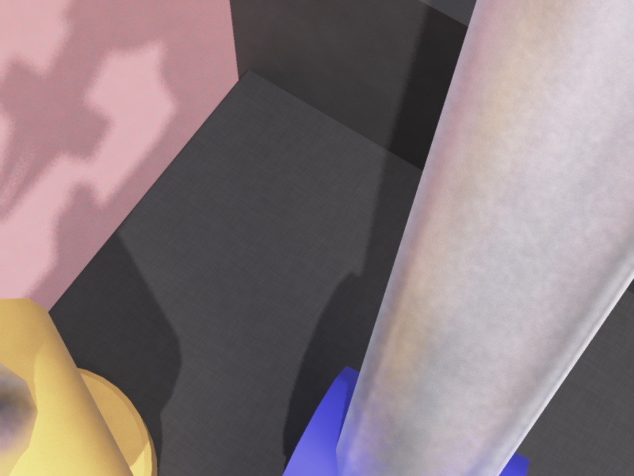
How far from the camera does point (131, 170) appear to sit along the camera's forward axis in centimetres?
182.6

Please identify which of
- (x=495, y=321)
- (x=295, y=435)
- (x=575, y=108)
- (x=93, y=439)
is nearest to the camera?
(x=575, y=108)

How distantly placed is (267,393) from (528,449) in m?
0.182

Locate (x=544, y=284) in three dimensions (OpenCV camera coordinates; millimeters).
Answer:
(72, 15, 320)

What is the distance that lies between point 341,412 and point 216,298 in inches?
8.14

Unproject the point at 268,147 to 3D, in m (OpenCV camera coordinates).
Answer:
(-0.038, -0.069, 0.781)

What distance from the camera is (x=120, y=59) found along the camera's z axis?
1.921m

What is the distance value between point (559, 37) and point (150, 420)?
511 millimetres

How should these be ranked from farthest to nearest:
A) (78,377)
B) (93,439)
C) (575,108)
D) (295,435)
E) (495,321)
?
(295,435)
(78,377)
(93,439)
(495,321)
(575,108)

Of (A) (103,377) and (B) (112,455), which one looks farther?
(A) (103,377)

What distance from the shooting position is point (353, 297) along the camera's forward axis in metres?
0.732

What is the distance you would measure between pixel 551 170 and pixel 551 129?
0.015 metres

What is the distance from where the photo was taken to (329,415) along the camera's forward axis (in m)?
0.547

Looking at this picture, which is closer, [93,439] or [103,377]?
[93,439]

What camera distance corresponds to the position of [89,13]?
1.962 m

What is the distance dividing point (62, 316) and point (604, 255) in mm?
499

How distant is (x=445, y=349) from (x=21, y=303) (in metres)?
0.290

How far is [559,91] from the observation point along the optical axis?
0.848 feet

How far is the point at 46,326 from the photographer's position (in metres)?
0.575

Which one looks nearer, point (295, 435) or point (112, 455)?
point (112, 455)

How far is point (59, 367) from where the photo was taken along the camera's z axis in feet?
1.824

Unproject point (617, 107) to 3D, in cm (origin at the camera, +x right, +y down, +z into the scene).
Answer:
(7.5, -3.3, 25.3)

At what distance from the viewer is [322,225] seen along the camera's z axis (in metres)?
0.755
